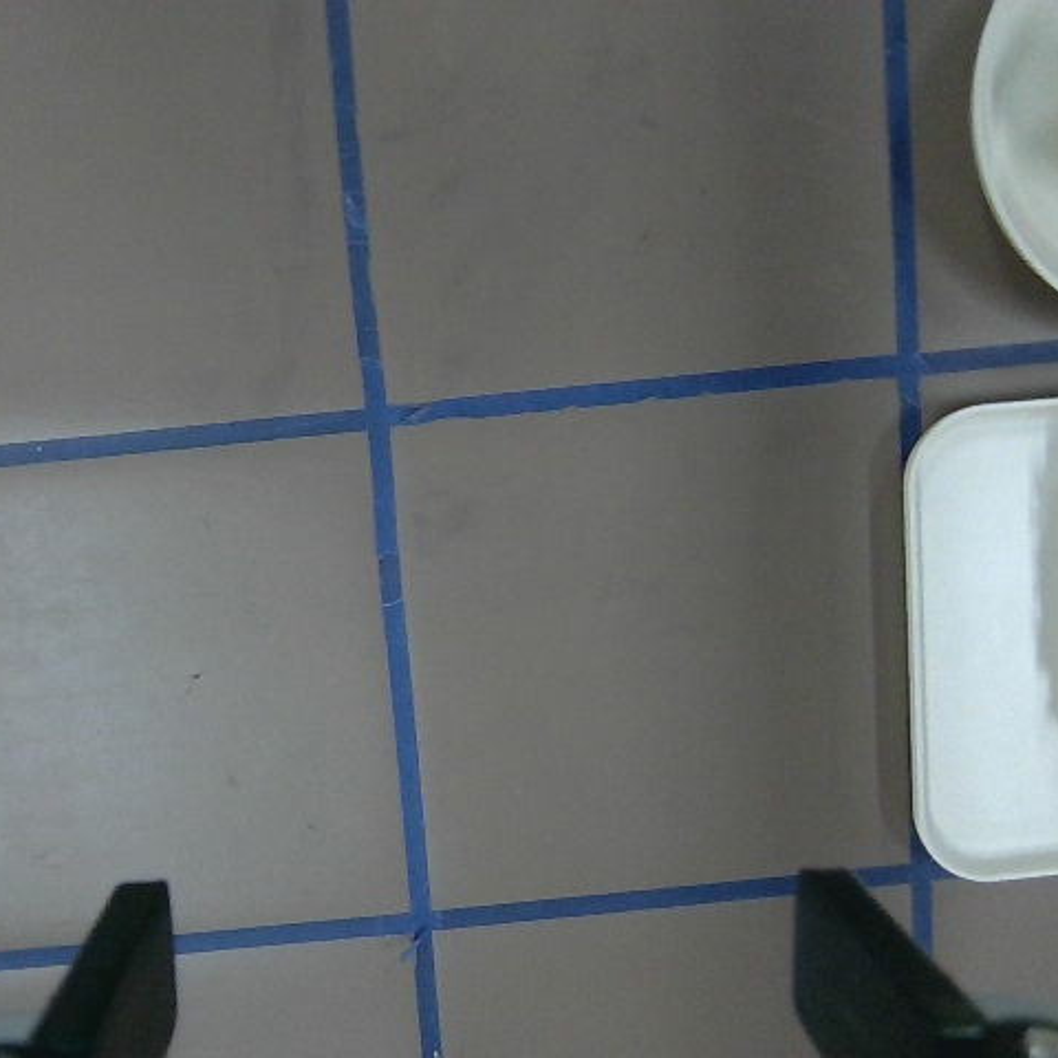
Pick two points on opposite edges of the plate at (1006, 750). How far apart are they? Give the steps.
Actual size: about 22.1 cm
Edges: (1002, 404), (1002, 878)
Size in pixels = 878 - 404 = 474 px
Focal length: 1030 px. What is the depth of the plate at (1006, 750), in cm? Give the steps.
Depth = focal length * actual size / size in pixels = 1030 * 22.1 / 474 = 48.0 cm
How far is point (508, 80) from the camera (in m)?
0.44
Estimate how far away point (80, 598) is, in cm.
46.4
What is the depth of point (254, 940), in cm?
48.7
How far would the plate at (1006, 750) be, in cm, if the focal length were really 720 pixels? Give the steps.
Depth = focal length * actual size / size in pixels = 720 * 22.1 / 474 = 33.6 cm
